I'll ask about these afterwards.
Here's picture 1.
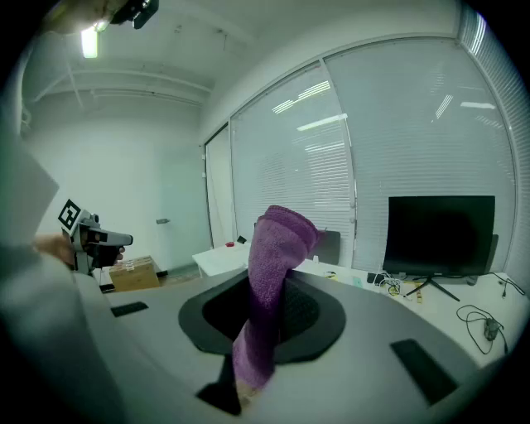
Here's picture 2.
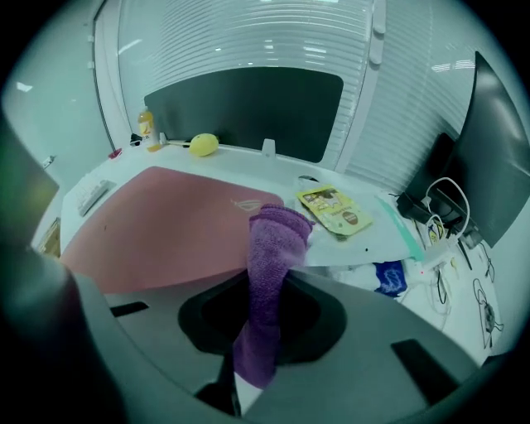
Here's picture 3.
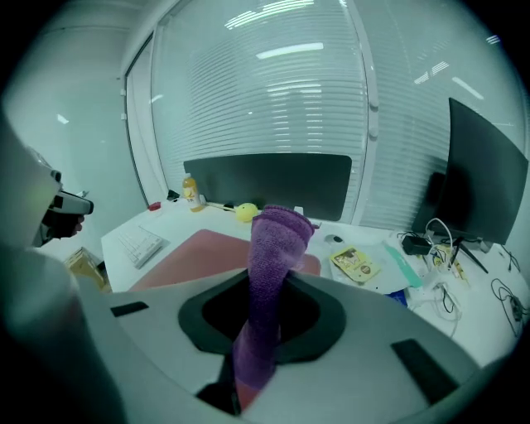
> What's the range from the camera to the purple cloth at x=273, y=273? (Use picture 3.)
0.3 ft
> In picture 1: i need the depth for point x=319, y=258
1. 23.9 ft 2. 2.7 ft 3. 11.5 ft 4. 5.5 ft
2
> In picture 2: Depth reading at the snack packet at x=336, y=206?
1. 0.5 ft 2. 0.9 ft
1
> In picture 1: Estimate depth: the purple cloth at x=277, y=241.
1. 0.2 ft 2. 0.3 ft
2
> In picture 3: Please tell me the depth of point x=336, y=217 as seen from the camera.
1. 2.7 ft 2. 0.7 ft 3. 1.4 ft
3
